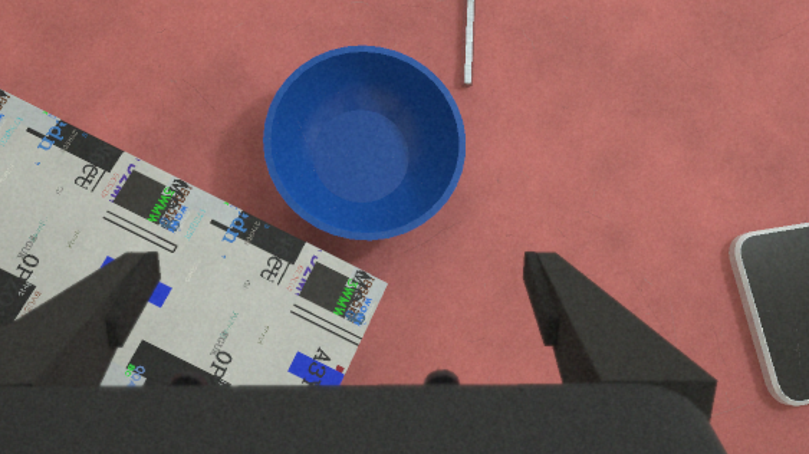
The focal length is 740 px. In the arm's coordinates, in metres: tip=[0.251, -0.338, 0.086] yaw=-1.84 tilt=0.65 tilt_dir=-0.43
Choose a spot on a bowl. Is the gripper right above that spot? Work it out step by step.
Bowl: pixel (364, 142)
Where the gripper would land if lowered straight down: (321, 309)
Offset right in the image ≈ 0.018 m
Offset up in the image ≈ 0.074 m
Image right, in the arm's axes = (cos(yaw), sin(yaw)) = (cos(-1.84), sin(-1.84)) = (-0.266, -0.964)
Image up, in the arm's axes = (-sin(yaw), cos(yaw)) = (0.964, -0.266)
Move = offset right × image right + offset up × image up = 0.018 × (-0.266, -0.964) + 0.074 × (0.964, -0.266) = (0.067, -0.037) m
Target = tip + move = (0.251, -0.338) + (0.067, -0.037) = (0.318, -0.375) m
Length of the move = √(0.067² + (-0.037)²) = 0.077 m
Lined up (within 0.02 m)? 0.077 ≥ 0.02, so no
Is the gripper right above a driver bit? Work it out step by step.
Driver bit: pixel (469, 16)
Where the gripper would land if lowered straight down: (321, 309)
Offset right in the image ≈ 0.067 m
Offset up in the image ≈ 0.140 m
Image right, in the arm's axes = (cos(yaw), sin(yaw)) = (cos(-1.84), sin(-1.84)) = (-0.266, -0.964)
Image up, in the arm's axes = (-sin(yaw), cos(yaw)) = (0.964, -0.266)
Move = offset right × image right + offset up × image up = 0.067 × (-0.266, -0.964) + 0.140 × (0.964, -0.266) = (0.117, -0.102) m
Target = tip + move = (0.251, -0.338) + (0.117, -0.102) = (0.368, -0.440) m
Length of the move = √(0.117² + (-0.102)²) = 0.155 m
Lined up (within 0.02 m)? 0.155 ≥ 0.02, so no
